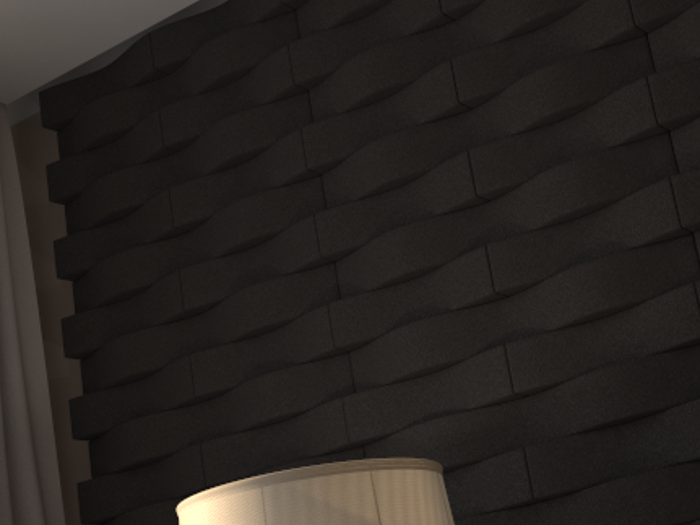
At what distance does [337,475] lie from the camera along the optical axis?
2125 mm

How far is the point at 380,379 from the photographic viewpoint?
9.48 feet

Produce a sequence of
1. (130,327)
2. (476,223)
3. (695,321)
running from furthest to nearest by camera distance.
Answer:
1. (130,327)
2. (476,223)
3. (695,321)

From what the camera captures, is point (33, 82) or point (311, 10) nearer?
point (311, 10)

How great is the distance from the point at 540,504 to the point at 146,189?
1.28m

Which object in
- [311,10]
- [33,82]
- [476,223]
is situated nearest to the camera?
[476,223]

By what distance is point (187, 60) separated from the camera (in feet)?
11.1

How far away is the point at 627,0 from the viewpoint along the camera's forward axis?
104 inches

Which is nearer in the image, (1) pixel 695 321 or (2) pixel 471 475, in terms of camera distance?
(1) pixel 695 321

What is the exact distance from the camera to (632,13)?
263 cm

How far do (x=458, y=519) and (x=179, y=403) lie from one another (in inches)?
30.4

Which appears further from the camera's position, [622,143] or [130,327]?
[130,327]

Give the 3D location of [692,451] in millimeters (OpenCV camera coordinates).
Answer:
(593, 326, 2437)

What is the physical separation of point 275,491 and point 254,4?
57.8 inches

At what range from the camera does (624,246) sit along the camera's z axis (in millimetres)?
2592

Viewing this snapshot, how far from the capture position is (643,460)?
2.52 metres

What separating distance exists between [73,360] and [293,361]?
76 cm

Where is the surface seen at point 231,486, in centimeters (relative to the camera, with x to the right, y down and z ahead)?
(-18, 33, 215)

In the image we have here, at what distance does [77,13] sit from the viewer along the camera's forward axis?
332cm

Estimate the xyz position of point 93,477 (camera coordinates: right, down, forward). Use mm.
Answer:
(-599, 503, 3393)

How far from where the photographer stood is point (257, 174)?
10.5ft

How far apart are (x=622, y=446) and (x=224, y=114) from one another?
126 centimetres

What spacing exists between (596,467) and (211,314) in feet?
3.39
